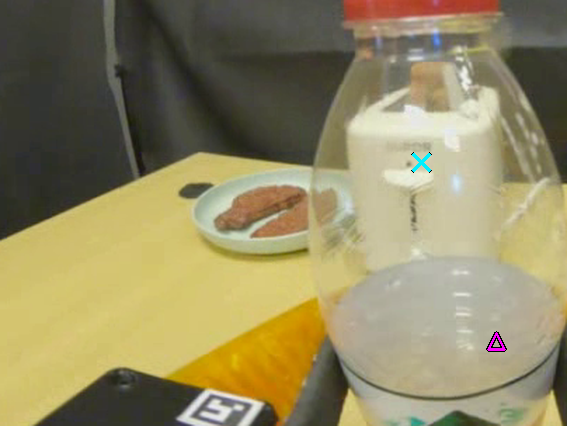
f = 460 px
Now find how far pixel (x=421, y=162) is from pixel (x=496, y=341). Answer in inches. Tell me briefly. ~1.9 inches
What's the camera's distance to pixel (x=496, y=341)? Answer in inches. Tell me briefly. Around 3.6 inches.
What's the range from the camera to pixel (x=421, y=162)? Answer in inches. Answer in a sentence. Pixel (x=421, y=162) sits about 3.3 inches away.
